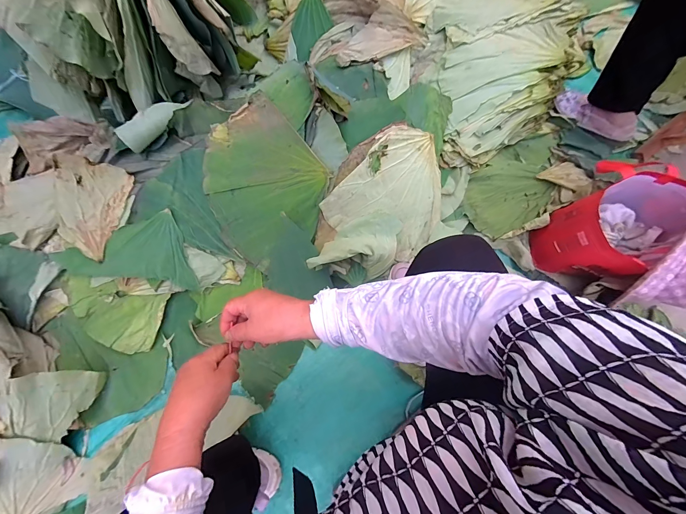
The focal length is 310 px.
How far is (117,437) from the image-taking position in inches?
27.25

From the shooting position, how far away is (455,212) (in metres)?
0.817

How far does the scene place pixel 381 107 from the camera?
66.6 cm

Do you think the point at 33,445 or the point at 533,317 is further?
the point at 33,445

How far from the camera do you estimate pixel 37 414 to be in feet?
2.021

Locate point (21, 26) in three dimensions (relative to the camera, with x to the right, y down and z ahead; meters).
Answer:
(-0.578, -0.415, 0.554)

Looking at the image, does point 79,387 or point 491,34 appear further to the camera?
point 491,34

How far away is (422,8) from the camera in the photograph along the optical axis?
0.967 meters

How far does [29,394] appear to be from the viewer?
1.971 ft

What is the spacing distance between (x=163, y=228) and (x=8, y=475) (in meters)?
0.579

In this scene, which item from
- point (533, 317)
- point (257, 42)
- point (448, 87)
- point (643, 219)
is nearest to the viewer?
point (533, 317)

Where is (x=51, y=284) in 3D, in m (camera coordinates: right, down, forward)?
(-0.668, 0.062, 0.704)

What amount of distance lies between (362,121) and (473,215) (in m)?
0.376

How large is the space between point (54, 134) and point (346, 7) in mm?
865

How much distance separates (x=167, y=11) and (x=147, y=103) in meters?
0.208

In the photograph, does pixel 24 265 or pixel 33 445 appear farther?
pixel 24 265

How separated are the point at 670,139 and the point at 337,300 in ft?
3.667

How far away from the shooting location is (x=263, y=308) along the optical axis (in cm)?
34.4

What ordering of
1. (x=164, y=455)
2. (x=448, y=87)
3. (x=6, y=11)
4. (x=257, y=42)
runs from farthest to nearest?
(x=257, y=42)
(x=448, y=87)
(x=6, y=11)
(x=164, y=455)

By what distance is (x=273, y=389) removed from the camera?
0.717 m

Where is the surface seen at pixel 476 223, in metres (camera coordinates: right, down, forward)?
(0.349, -0.086, 0.803)

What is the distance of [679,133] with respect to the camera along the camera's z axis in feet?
2.898

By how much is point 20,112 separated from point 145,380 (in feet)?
2.932
